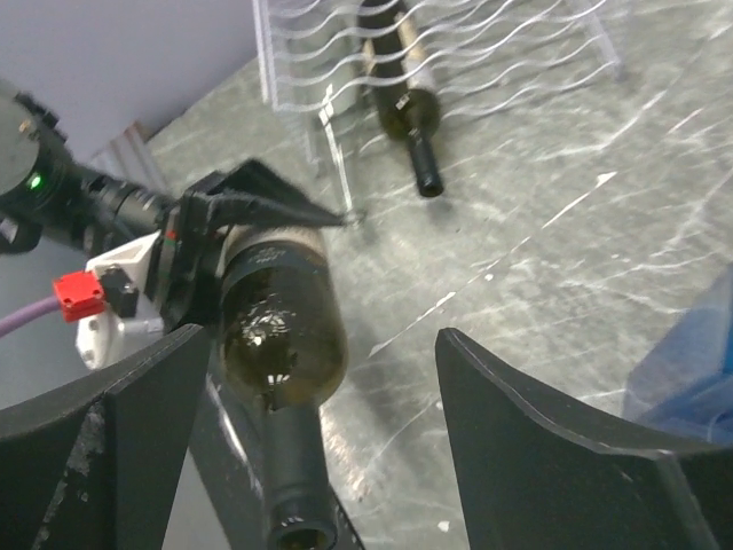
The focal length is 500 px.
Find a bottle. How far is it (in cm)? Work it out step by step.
Pixel: (408, 103)
Endpoints: (376, 104), (435, 88)
Size in pixels = √((435 - 376)² + (104 - 88)²) = 61 px
True size ≈ 7.0 cm
Depth = focal length × true size / size in pixels = 500 × 7.0 / 61 = 57.4 cm
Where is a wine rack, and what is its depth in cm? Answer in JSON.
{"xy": [515, 50], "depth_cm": 62.5}
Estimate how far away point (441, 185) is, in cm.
53.0
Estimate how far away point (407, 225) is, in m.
0.58
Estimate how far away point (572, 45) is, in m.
0.60
